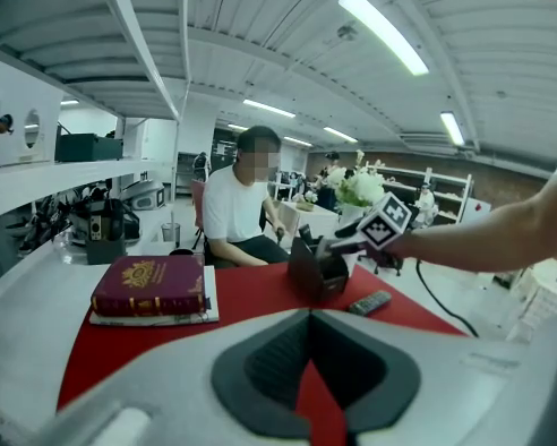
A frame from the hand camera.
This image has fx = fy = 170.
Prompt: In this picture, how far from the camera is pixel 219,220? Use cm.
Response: The camera is 87 centimetres from pixel 219,220.

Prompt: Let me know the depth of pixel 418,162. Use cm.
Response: 352 centimetres.

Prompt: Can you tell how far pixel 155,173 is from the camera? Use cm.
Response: It's 423 centimetres away.

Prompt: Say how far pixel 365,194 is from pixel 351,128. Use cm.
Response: Straight line: 507 centimetres.

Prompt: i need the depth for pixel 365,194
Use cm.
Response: Somewhere near 40 centimetres.

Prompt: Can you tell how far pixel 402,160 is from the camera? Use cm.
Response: 390 centimetres, roughly.

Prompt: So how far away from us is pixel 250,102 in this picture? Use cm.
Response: The depth is 321 centimetres.

